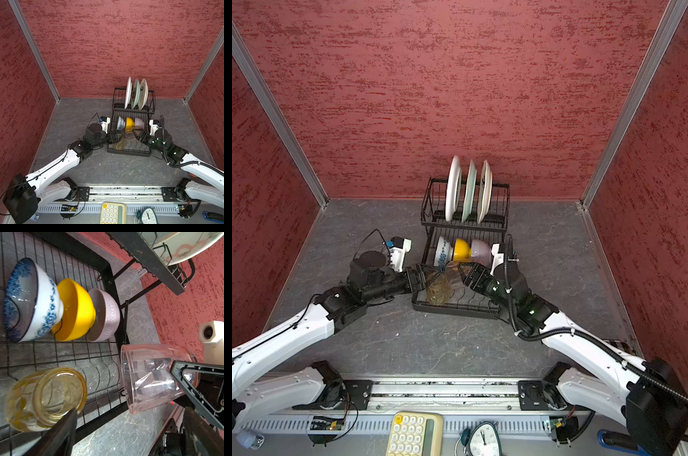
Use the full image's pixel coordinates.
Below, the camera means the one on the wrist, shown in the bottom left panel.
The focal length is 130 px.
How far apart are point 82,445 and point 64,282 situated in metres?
0.302

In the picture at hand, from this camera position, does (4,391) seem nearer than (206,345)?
No

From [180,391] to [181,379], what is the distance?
0.061ft

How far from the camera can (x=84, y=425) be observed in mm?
254

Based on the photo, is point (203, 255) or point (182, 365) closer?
point (182, 365)

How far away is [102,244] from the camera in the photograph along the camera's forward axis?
1.804ft

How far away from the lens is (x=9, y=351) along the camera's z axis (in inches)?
9.51

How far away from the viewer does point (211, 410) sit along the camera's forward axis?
123 mm

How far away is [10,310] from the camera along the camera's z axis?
24.3 centimetres

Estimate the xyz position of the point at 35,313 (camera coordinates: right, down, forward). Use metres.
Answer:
(-0.095, -0.037, 0.176)

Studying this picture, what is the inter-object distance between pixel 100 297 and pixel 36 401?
0.198m

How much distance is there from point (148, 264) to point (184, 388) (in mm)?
146

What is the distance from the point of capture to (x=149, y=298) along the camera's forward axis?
758 mm

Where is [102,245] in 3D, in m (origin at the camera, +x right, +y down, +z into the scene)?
(-0.039, -0.398, 0.555)

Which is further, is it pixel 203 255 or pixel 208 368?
pixel 203 255

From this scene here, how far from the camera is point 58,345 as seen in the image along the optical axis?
29.7 cm

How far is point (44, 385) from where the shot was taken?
0.502ft
